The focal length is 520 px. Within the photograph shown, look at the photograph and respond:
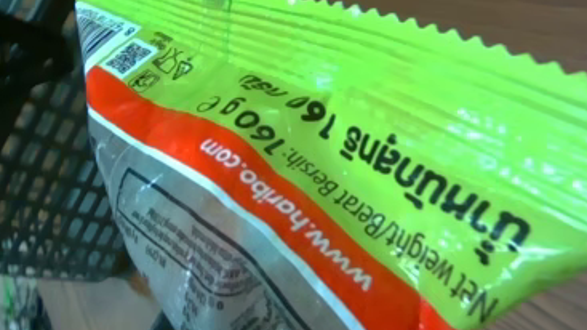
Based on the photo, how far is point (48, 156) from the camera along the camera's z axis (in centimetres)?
54.4

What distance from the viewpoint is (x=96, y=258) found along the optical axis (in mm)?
642

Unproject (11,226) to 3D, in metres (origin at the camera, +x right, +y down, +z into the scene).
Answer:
(-0.316, 0.071, 0.548)

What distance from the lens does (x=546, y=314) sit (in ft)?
1.203

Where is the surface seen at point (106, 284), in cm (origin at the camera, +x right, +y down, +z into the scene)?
(-27.4, 17.5, 73.8)

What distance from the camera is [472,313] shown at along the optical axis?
8.8cm

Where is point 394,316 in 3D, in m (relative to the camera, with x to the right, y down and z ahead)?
(0.016, 0.024, 0.090)

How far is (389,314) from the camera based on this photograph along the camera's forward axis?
90 mm

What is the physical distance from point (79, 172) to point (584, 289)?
48.2 cm

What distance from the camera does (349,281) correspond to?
91 millimetres

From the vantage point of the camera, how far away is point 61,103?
530mm

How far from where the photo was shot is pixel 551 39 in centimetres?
42.2

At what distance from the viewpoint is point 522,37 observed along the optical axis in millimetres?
438
